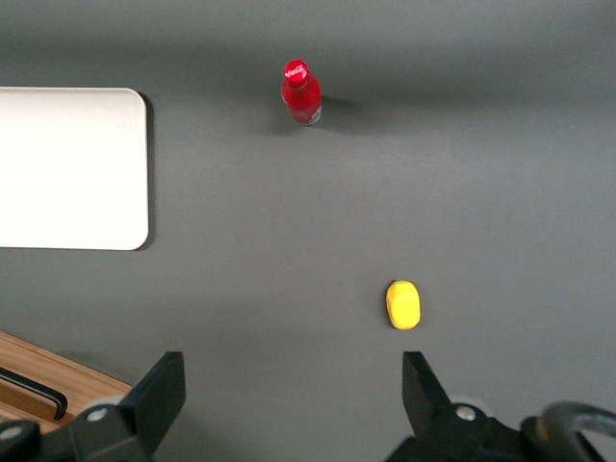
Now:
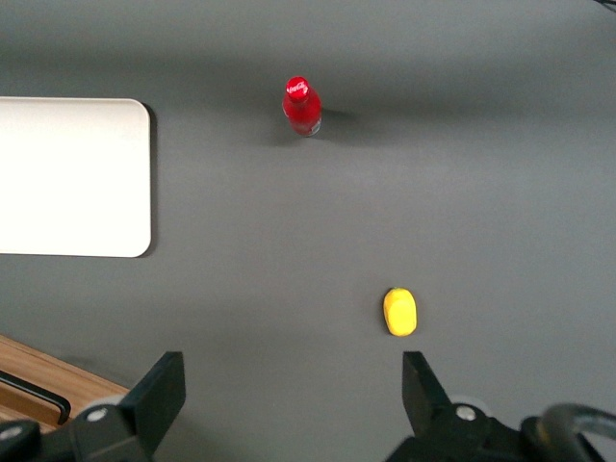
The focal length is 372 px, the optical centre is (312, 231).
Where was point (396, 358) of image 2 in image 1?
[398, 354]
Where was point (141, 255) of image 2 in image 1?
[138, 248]
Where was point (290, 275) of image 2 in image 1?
[290, 268]
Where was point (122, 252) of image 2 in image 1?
[119, 245]
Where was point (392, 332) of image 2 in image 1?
[395, 326]
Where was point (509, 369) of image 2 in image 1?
[515, 363]
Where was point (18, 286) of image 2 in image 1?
[14, 280]
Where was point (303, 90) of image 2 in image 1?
[302, 74]
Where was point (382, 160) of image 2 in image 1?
[384, 149]
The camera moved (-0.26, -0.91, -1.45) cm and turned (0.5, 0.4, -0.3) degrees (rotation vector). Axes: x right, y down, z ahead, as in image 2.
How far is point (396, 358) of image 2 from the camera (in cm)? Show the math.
Same point in image 1: (398, 354)
Lens distortion: small
Without the rotation = (398, 354) rotated by (-0.5, -0.4, 0.3) degrees = (395, 358)
Parallax in x = 395 - 396 = -1 px, too small to triangulate
Depth by eye ~ 63.9 cm
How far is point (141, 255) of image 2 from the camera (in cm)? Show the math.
Same point in image 1: (138, 248)
Lens distortion: small
Without the rotation = (138, 248) rotated by (-0.5, -0.4, 0.3) degrees = (135, 250)
Parallax in x = 135 - 141 = -6 px, too small to triangulate
Depth by eye ~ 63.7 cm
